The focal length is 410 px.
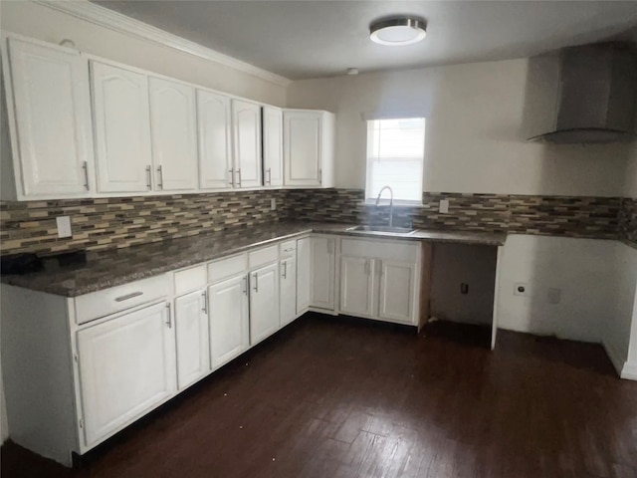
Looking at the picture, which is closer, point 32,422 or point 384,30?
point 32,422

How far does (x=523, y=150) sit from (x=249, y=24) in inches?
97.1

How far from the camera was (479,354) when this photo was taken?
3.27 metres

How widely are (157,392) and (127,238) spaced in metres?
1.05

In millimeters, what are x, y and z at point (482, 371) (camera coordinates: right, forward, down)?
(1187, 2973, 963)

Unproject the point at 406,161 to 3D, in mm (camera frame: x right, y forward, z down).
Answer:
(863, 4016, -755)

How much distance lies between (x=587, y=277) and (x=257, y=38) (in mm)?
3280

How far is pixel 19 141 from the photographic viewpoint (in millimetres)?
1868

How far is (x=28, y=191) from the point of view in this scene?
6.30 ft

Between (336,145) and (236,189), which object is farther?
(336,145)

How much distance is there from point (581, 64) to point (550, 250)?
1488mm

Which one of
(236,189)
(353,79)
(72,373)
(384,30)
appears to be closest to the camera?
(72,373)

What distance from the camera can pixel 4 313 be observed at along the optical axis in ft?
6.62

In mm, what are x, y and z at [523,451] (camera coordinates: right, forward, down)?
(1058, 2121, 1099)

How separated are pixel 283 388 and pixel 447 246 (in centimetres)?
209

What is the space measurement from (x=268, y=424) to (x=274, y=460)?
30 cm

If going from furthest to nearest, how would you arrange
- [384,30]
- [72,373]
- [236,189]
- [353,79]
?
[353,79]
[236,189]
[384,30]
[72,373]

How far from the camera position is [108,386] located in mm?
2025

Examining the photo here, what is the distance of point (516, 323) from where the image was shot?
375cm

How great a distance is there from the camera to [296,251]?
12.0 ft

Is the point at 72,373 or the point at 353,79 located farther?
the point at 353,79

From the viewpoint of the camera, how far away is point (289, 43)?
306 cm

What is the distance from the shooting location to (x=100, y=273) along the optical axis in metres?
2.06
